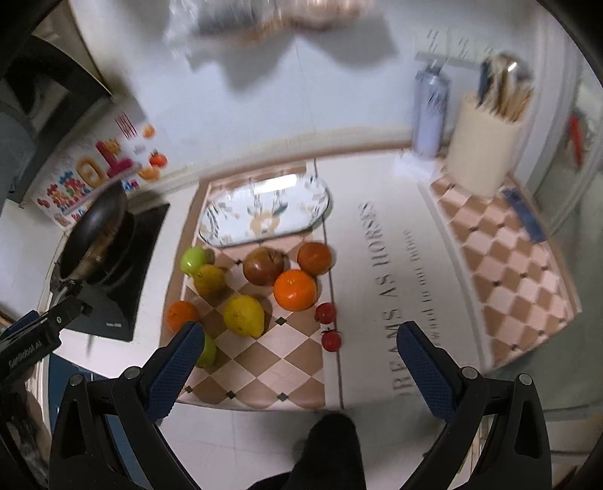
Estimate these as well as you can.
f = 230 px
(1) Any idea how wide the orange @ (296,293) is?
Solution: 6.4 cm.
(2) Give me the depth of the yellow lemon @ (244,312).
Solution: 32.1 cm.
(3) distance from camera to the orange @ (296,293)?
Solution: 32.8 cm.
